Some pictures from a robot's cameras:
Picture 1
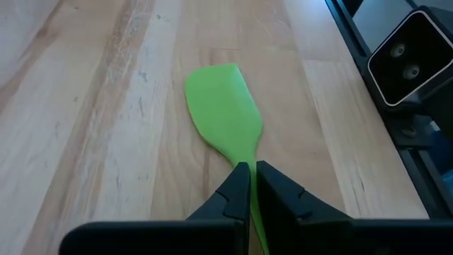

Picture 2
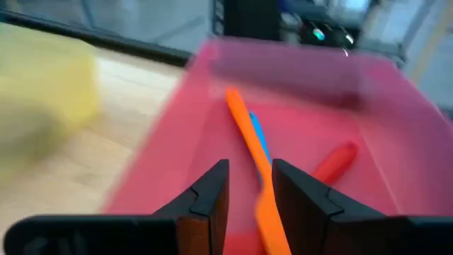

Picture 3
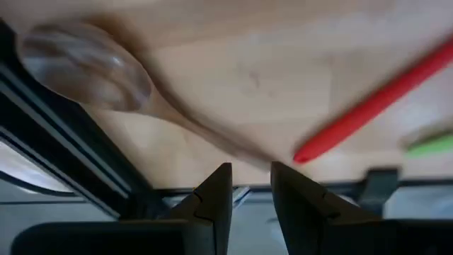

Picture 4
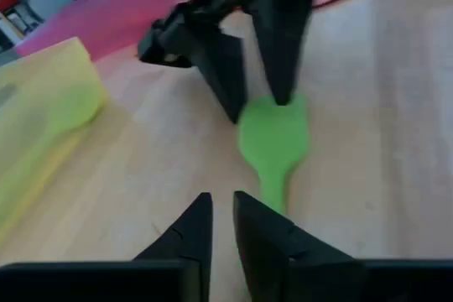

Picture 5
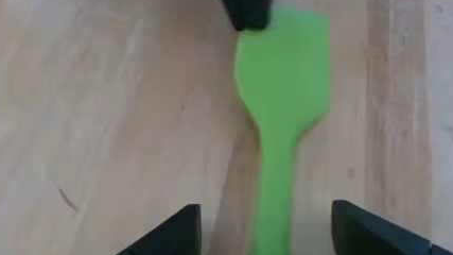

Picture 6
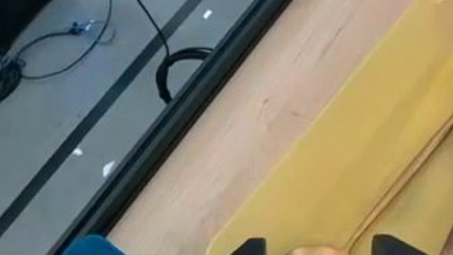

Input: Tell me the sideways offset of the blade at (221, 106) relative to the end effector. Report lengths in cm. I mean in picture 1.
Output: 1.4 centimeters to the left
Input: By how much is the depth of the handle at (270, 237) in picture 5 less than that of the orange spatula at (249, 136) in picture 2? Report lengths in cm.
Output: 9.3 centimeters
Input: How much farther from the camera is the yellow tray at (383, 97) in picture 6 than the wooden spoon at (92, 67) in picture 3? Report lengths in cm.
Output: 18.2 centimeters
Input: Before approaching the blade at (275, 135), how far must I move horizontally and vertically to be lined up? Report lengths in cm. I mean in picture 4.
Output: 3.2 centimeters to the right / 1.6 centimeters up
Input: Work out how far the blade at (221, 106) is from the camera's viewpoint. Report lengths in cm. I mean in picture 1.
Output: 12.8 centimeters
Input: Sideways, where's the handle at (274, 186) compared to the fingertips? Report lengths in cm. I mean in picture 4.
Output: 2.6 centimeters to the right
